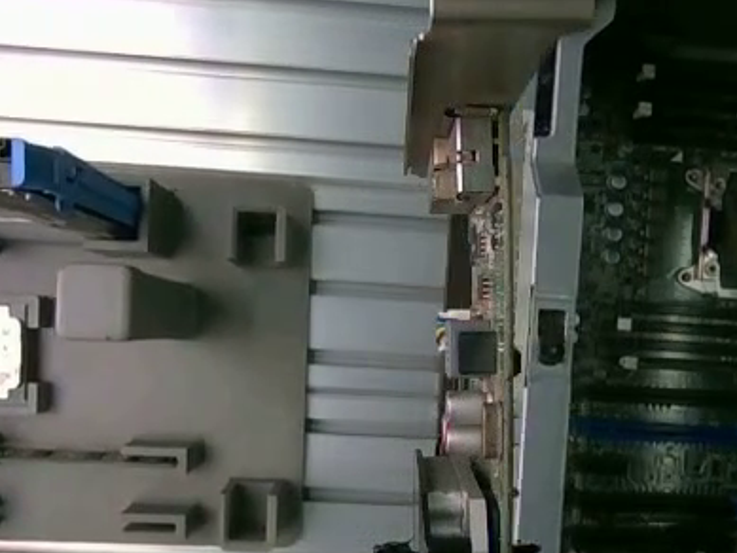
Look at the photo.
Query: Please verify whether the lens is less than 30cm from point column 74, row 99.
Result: Nope.
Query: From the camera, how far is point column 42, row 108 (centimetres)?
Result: 43.8
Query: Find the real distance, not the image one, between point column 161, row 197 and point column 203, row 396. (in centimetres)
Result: 11.1
